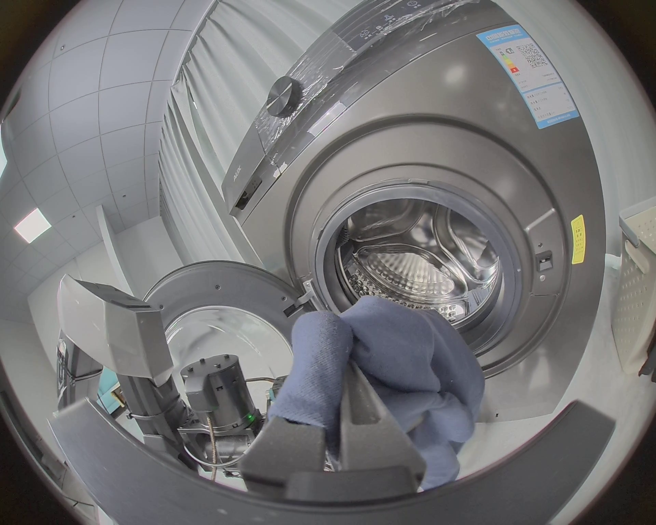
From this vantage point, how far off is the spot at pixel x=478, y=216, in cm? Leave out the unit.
15.1
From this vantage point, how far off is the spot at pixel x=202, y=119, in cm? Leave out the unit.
98.5
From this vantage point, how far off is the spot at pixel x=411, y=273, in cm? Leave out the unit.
54.2
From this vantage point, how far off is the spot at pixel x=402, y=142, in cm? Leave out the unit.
16.2
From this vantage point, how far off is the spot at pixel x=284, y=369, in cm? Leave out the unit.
33.6
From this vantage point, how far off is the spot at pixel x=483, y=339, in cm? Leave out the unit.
20.0
